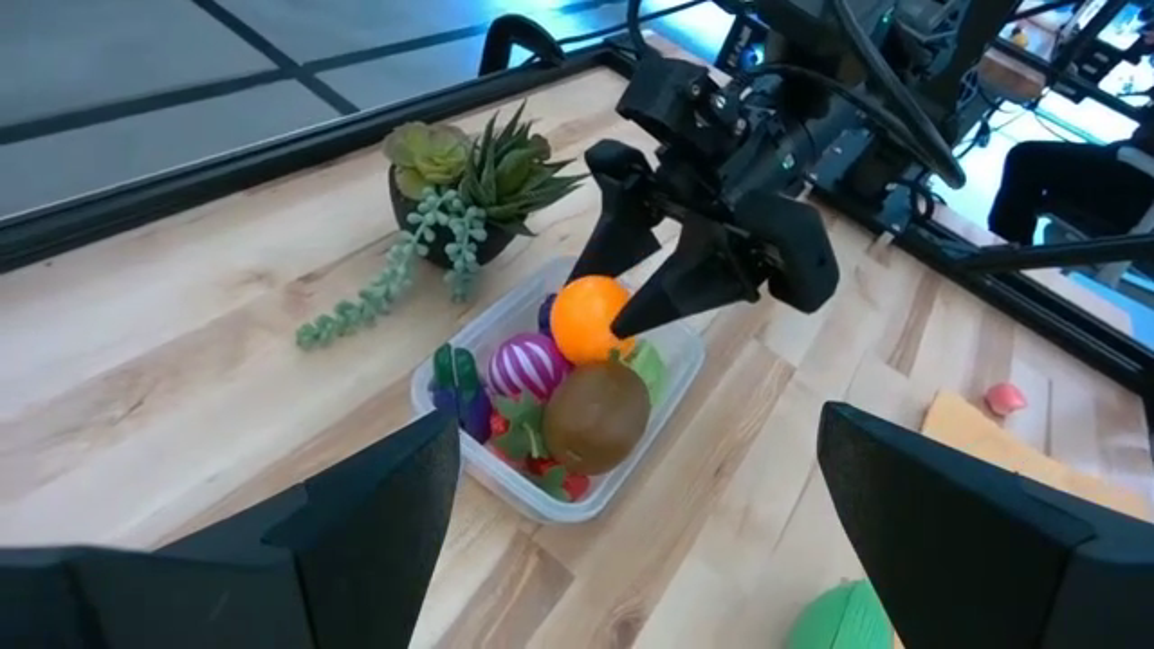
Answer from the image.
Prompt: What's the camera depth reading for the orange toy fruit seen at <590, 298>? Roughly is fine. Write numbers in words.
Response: thirty-three centimetres

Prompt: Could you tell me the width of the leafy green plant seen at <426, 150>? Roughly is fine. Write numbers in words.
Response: six centimetres

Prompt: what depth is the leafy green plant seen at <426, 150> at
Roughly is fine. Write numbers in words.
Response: forty centimetres

